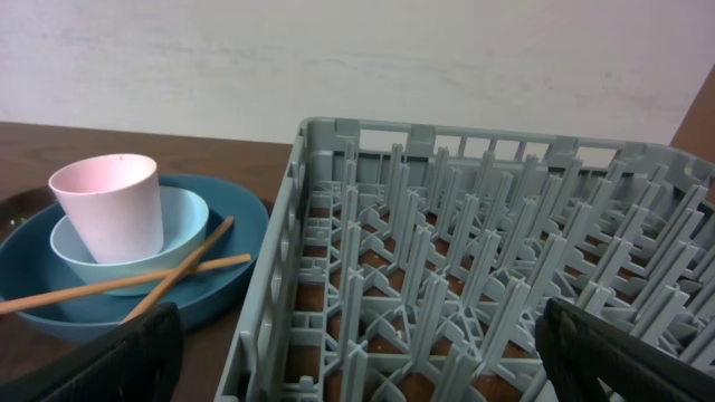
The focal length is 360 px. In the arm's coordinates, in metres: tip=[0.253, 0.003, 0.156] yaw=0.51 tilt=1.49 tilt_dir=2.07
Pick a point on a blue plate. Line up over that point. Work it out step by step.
Blue plate: at (27, 241)
Spot straight below the gripper: below the picture
Error right in the picture: about -0.259 m
Error up in the picture: about 0.170 m
Picture right, in the arm's axes = (cos(yaw), sin(yaw)) = (cos(0.51), sin(0.51)) = (0.873, 0.488)
Picture up, in the arm's axes = (-sin(yaw), cos(yaw)) = (-0.488, 0.873)
Move = error right * picture right + error up * picture up = -0.259 * (0.873, 0.488) + 0.170 * (-0.488, 0.873) = (-0.309, 0.022) m
New position = tip + move = (0.253, 0.003) + (-0.309, 0.022) = (-0.056, 0.025) m
Distance to move = sqrt((-0.309)^2 + 0.022^2) = 0.310 m
Lined up already (within 0.02 m)? 0.310 >= 0.02, so no
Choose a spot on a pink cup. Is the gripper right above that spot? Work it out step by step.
Pink cup: at (110, 207)
Spot straight below the gripper: below the picture
Error right in the picture: about -0.186 m
Error up in the picture: about 0.174 m
Picture right, in the arm's axes = (cos(yaw), sin(yaw)) = (cos(0.51), sin(0.51)) = (0.873, 0.488)
Picture up, in the arm's axes = (-sin(yaw), cos(yaw)) = (-0.488, 0.873)
Move = error right * picture right + error up * picture up = -0.186 * (0.873, 0.488) + 0.174 * (-0.488, 0.873) = (-0.247, 0.061) m
New position = tip + move = (0.253, 0.003) + (-0.247, 0.061) = (0.006, 0.064) m
Distance to move = sqrt((-0.247)^2 + 0.061^2) = 0.254 m
Lined up (within 0.02 m)? 0.254 >= 0.02, so no
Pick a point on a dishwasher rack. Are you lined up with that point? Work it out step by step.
Dishwasher rack: at (469, 223)
Spot straight below the gripper: below the picture
Error right in the picture: about 0.112 m
Error up in the picture: about 0.217 m
Picture right, in the arm's axes = (cos(yaw), sin(yaw)) = (cos(0.51), sin(0.51)) = (0.873, 0.488)
Picture up, in the arm's axes = (-sin(yaw), cos(yaw)) = (-0.488, 0.873)
Move = error right * picture right + error up * picture up = 0.112 * (0.873, 0.488) + 0.217 * (-0.488, 0.873) = (-0.008, 0.244) m
New position = tip + move = (0.253, 0.003) + (-0.008, 0.244) = (0.245, 0.247) m
Distance to move = sqrt((-0.008)^2 + 0.244^2) = 0.244 m
Lined up (within 0.02 m)? 0.244 >= 0.02, so no
